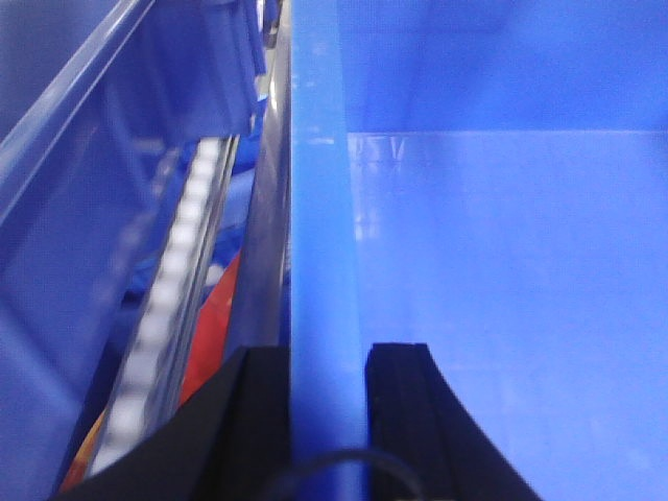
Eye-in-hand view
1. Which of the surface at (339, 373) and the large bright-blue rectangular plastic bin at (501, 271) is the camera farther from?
The large bright-blue rectangular plastic bin at (501, 271).
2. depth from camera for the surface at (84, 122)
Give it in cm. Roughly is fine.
Approximately 31 cm.
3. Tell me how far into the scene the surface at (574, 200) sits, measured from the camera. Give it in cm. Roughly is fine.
Approximately 31 cm.
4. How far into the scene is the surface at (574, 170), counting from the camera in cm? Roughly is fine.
Approximately 32 cm.
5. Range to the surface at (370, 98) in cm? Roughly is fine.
Approximately 32 cm.
